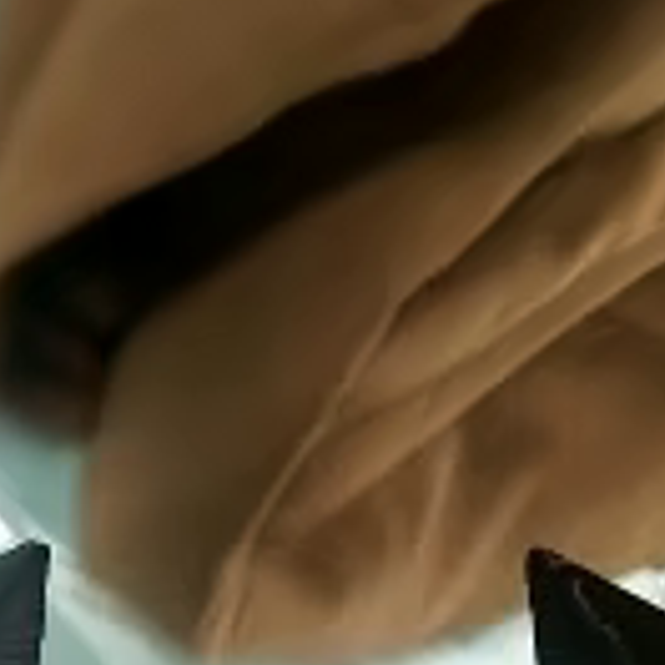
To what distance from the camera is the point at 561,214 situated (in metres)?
0.182

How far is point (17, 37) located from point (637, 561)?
196 mm

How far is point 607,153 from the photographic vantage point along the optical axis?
185mm

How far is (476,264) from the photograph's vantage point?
0.177 meters

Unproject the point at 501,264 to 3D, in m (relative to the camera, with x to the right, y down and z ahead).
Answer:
(0.025, -0.010, 0.178)

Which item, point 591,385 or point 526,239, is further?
point 591,385

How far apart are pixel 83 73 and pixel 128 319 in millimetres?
41

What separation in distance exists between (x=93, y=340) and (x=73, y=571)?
43mm

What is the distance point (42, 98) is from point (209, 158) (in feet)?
0.092

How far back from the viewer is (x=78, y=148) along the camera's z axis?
0.562ft

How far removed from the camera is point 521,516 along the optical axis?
264mm

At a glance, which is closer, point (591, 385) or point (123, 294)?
point (123, 294)

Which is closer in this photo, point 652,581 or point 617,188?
point 617,188

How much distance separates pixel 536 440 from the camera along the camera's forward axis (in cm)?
26.3

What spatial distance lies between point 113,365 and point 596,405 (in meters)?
0.121

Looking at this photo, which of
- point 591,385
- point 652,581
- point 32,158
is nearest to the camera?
point 32,158

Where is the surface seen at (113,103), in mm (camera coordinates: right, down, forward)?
(-31, -32, 171)

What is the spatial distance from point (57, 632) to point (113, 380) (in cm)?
4.9

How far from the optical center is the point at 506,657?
1.051 ft

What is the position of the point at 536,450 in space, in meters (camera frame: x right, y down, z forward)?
(0.044, 0.026, 0.264)

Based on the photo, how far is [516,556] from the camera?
0.862 feet

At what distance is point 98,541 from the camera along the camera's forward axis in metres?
0.181

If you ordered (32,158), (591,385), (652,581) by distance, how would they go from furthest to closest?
(652,581) > (591,385) > (32,158)
